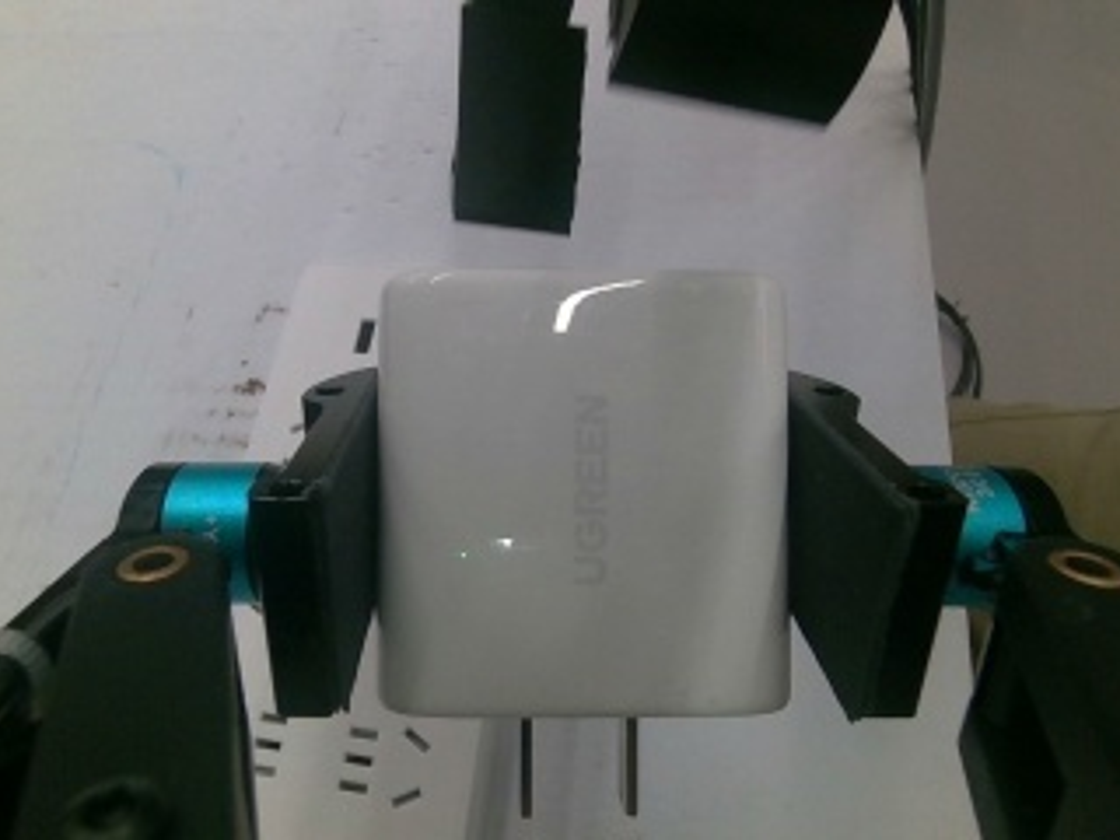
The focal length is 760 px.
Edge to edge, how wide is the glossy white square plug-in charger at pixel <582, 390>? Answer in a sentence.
The glossy white square plug-in charger at pixel <582, 390> measures 1.6 in across.
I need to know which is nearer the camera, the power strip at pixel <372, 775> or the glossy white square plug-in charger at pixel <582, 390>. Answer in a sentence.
Depth-wise, of the power strip at pixel <372, 775> and the glossy white square plug-in charger at pixel <582, 390>, the nearer is the glossy white square plug-in charger.
